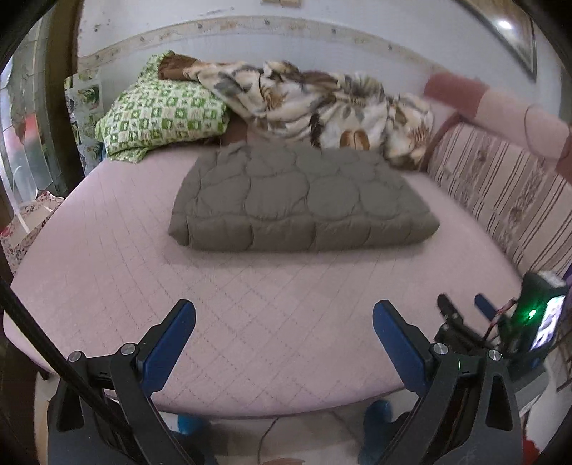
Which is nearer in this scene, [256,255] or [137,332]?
[137,332]

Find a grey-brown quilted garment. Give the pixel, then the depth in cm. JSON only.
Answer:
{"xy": [304, 200], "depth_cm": 34.3}

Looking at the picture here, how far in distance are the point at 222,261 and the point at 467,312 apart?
47.3 centimetres

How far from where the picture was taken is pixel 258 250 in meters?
0.373

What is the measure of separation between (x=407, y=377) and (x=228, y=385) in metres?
0.217

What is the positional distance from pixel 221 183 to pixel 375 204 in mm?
275

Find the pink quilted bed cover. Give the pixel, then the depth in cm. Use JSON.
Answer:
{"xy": [107, 250], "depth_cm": 32.5}

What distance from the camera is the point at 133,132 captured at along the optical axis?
21.79 inches

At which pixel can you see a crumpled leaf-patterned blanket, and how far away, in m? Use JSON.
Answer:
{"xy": [322, 104], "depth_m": 0.671}

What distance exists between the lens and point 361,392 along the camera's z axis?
0.214 metres

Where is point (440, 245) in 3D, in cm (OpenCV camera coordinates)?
(38.5, 1.4, 44.4)

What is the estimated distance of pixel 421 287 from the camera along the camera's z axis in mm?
345

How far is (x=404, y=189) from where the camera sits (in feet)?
1.478

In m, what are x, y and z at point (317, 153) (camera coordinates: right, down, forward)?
(0.075, -0.198, 0.476)

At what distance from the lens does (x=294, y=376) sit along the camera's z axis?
22.8 centimetres

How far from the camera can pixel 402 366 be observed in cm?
7.2

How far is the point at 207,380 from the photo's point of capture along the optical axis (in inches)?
8.29

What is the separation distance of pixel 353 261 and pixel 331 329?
0.144 metres

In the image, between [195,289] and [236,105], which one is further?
[236,105]

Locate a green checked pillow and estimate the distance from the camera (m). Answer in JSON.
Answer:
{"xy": [161, 114], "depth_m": 0.540}
